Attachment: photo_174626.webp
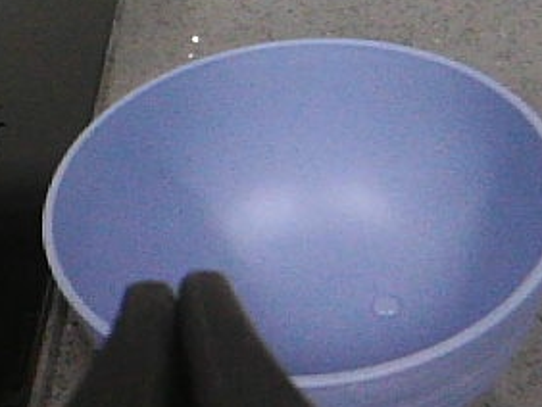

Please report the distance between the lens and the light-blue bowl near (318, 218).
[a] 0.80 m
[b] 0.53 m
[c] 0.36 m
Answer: c
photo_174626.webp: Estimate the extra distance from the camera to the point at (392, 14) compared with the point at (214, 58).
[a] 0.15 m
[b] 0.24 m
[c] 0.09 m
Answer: a
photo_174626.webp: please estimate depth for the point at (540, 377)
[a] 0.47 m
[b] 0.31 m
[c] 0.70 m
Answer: b
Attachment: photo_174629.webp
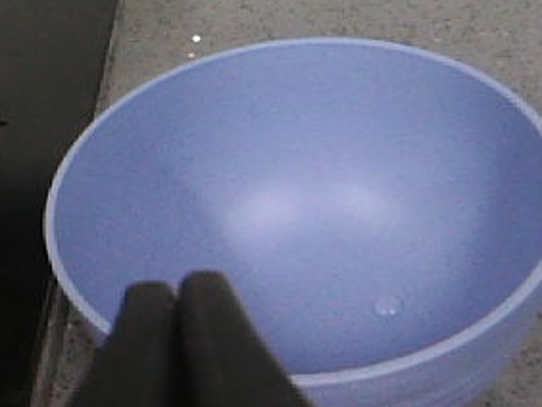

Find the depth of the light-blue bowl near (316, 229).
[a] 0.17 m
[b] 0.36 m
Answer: b
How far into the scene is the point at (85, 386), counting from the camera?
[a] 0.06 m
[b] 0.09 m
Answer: b
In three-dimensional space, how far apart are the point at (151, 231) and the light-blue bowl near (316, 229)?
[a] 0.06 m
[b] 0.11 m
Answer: a
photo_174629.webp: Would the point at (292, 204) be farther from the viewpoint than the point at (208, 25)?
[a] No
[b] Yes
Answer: a
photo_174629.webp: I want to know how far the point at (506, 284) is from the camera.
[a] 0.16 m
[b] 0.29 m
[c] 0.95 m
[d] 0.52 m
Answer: b
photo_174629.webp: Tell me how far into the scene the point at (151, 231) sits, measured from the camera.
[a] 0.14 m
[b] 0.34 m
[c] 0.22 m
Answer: b
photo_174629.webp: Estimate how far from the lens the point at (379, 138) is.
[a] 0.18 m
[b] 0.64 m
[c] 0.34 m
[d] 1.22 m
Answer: c
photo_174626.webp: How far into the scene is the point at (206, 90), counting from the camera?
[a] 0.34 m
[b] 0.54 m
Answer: a
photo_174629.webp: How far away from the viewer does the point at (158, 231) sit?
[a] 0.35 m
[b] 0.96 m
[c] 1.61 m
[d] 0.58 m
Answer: a
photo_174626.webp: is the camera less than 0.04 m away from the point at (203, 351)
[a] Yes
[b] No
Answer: b
